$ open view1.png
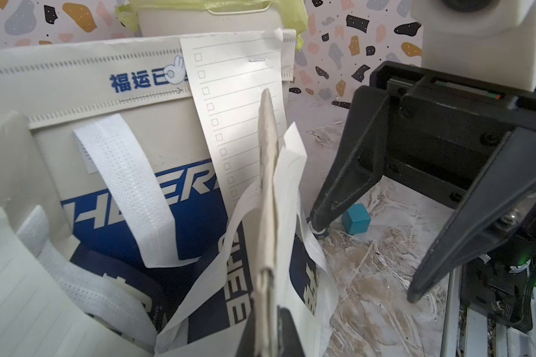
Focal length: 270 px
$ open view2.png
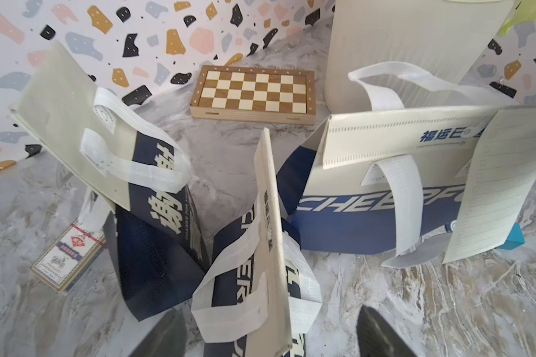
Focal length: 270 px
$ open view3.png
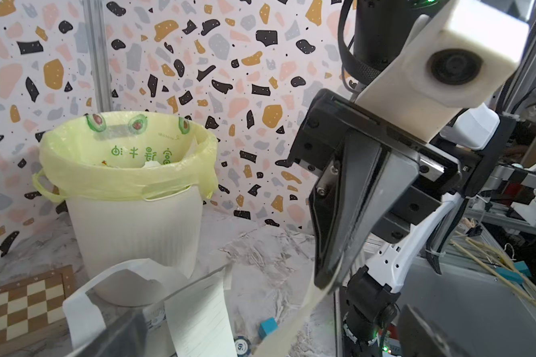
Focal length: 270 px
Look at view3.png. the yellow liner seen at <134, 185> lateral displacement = Left by 20 centimeters.
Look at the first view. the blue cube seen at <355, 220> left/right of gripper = Right.
